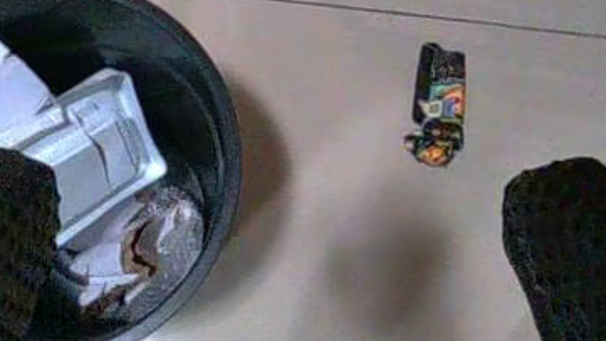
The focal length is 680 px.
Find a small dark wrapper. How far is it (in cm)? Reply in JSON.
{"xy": [437, 103], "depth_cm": 66.7}
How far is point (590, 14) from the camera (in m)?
0.700
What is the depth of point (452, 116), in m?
0.662
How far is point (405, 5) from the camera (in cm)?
70.5
